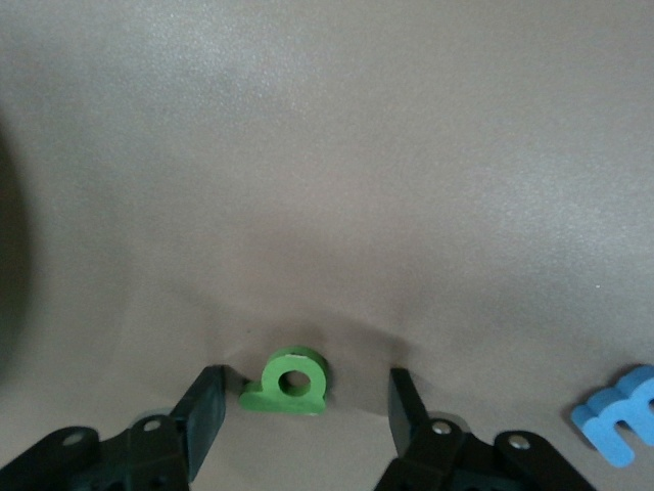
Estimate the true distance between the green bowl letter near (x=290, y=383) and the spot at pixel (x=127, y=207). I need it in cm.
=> approx 8.8 cm
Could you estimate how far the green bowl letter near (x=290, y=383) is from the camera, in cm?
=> Estimated at 15.2 cm.
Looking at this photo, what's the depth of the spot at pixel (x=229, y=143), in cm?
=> It's roughly 13.5 cm from the lens.
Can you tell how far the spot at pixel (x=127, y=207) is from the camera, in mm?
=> Its depth is about 141 mm.
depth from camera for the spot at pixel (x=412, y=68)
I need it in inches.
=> It's 5.0 in away.
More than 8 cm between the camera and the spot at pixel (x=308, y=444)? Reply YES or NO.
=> YES
